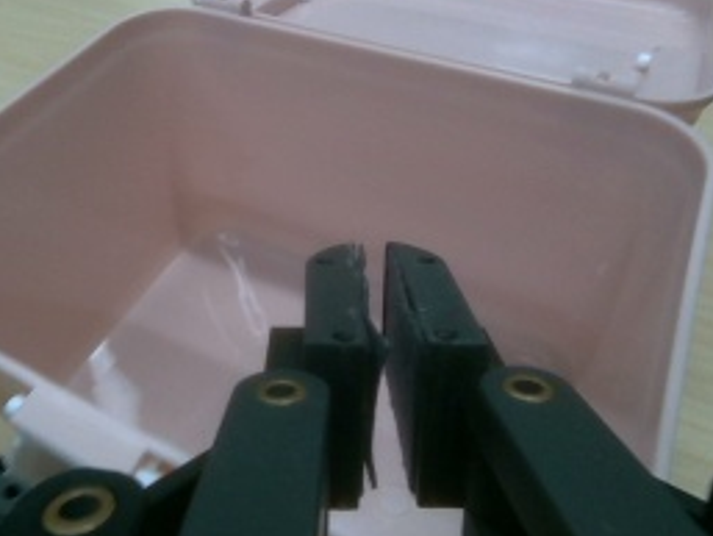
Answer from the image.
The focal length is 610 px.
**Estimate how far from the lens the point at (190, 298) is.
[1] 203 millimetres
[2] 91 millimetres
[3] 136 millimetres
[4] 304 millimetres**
[4]

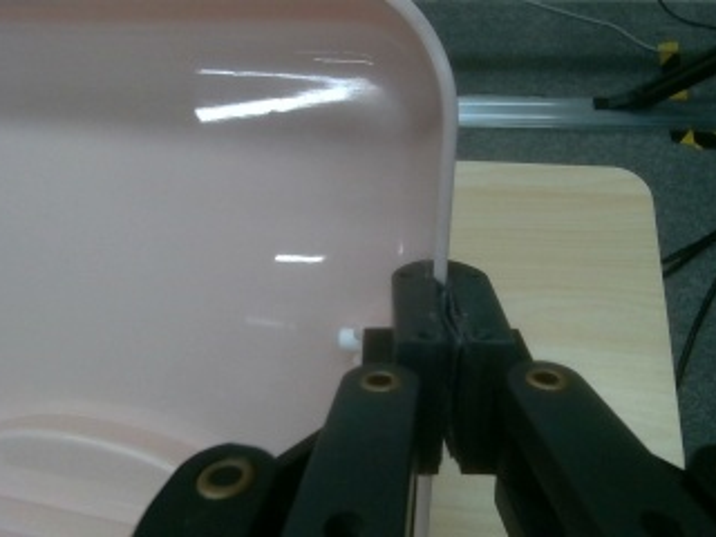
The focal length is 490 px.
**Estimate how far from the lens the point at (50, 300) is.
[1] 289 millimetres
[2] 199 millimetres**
[2]

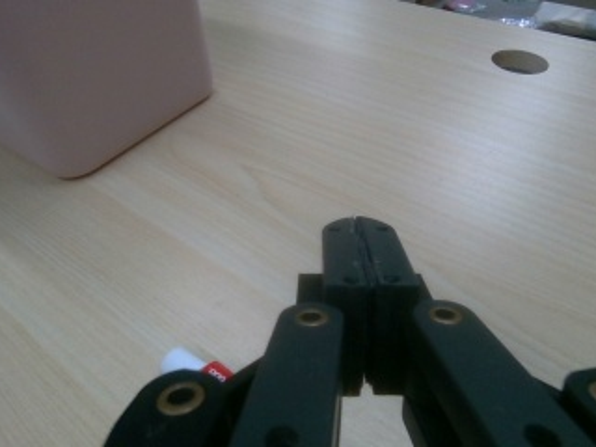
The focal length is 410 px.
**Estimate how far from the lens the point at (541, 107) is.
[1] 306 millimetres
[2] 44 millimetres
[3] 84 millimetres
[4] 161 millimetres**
[1]

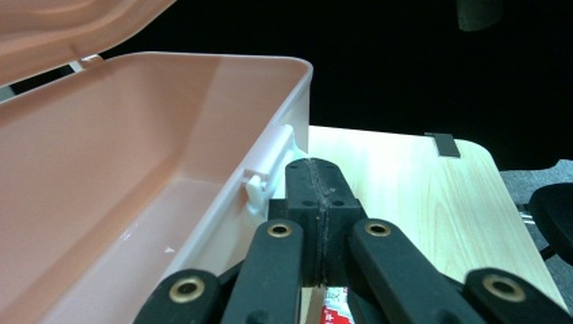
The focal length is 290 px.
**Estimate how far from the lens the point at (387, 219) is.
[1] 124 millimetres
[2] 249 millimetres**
[2]

